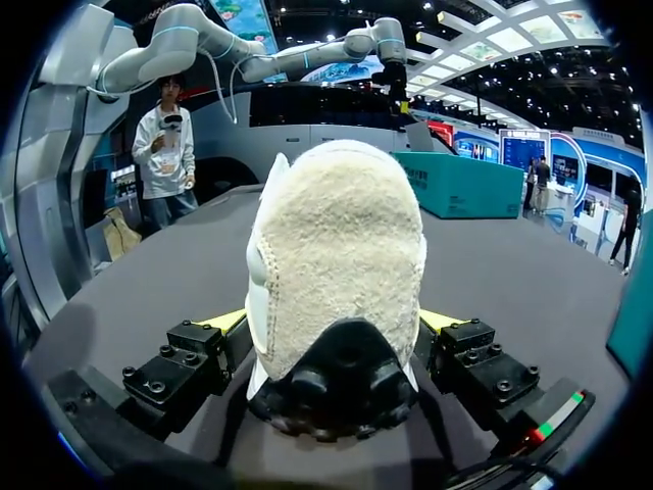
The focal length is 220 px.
- pixel (278, 137) z-depth: 2.31 m
- nearer item, pixel (308, 250) vs pixel (382, 121): Pixel (308, 250)
- depth to pixel (252, 140): 2.29 m
- shallower of pixel (321, 113) and pixel (232, 228): Pixel (232, 228)
- distance between pixel (232, 228) and pixel (382, 121): 2.62 m
- depth reading for pixel (504, 278): 0.20 m
- real distance pixel (252, 140) to pixel (321, 113): 0.89 m
